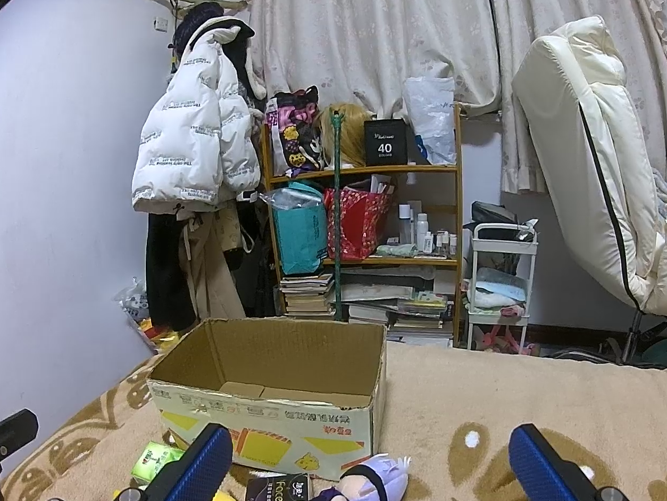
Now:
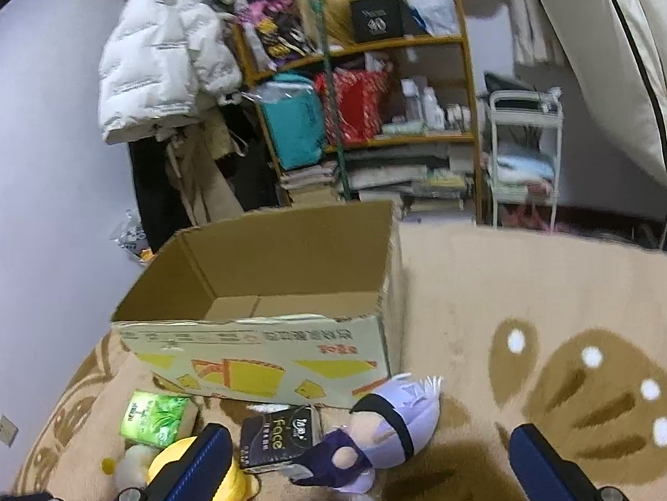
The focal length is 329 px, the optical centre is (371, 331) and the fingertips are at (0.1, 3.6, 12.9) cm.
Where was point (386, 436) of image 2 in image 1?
[369, 490]
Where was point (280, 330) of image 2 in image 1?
[298, 411]
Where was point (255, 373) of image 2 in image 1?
[266, 443]
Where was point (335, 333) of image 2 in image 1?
[338, 417]
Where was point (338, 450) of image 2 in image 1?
[333, 497]
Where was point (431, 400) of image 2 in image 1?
[402, 471]
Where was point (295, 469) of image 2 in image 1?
out of view
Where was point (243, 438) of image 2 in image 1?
[248, 494]
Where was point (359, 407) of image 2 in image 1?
[348, 473]
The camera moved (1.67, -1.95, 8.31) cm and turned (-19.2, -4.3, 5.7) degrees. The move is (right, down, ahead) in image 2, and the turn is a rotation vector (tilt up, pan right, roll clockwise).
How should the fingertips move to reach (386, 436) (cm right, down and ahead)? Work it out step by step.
Same point in image 1: (369, 490)
Lens distortion: too large to triangulate
Depth ≈ 17.9 cm
Right of the camera ≈ 0.8 cm
Down from the camera ≈ 5.9 cm
Offset = (right, down, depth) - fingertips = (0.8, 5.9, 17.9) - (0.1, 3.6, 12.9) = (0.7, 2.3, 5.0) cm
Between the fingers? no
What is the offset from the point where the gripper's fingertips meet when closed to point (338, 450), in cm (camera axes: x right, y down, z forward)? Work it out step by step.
Same point in image 1: (333, 497)
Lens distortion: too large to triangulate
Depth ≈ 17.9 cm
Right of the camera ≈ -1.9 cm
Down from the camera ≈ 6.8 cm
Offset = (right, down, depth) - fingertips = (-1.9, 6.8, 17.9) - (0.1, 3.6, 12.9) = (-2.0, 3.2, 5.0) cm
Between the fingers? no
